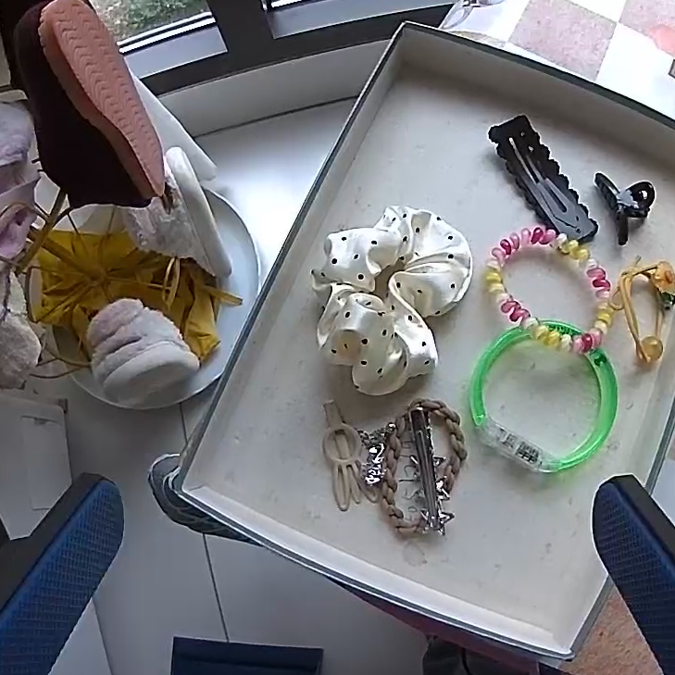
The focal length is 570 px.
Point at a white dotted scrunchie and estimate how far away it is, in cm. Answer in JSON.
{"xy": [384, 340], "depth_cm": 25.2}
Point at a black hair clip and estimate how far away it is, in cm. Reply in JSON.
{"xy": [528, 160], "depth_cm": 30.9}
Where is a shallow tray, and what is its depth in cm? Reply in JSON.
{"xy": [518, 574], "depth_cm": 26.4}
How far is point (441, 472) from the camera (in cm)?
27.8
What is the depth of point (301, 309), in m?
0.31
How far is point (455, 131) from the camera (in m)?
0.33
